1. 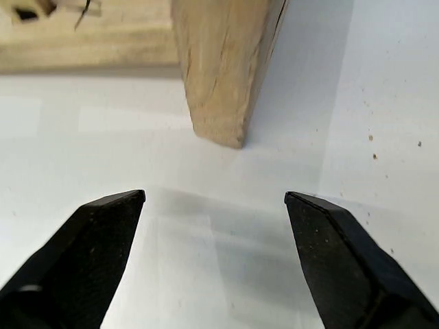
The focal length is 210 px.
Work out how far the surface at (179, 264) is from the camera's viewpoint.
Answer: 0.108 m
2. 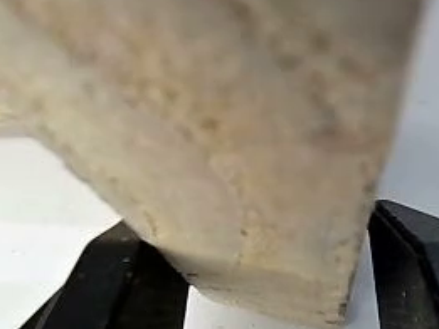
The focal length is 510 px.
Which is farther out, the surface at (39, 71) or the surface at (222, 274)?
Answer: the surface at (222, 274)
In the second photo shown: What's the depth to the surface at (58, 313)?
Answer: 0.065 m
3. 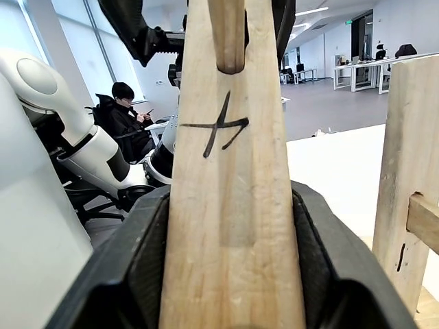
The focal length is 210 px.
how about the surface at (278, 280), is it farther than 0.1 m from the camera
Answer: nope
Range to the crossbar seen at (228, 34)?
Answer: 0.080 m
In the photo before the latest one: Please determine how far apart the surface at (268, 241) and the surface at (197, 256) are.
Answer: 0.012 m
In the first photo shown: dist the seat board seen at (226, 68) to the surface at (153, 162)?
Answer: 0.073 m
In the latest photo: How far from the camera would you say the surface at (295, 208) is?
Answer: 0.075 m
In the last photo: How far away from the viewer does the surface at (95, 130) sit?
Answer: 0.323 m
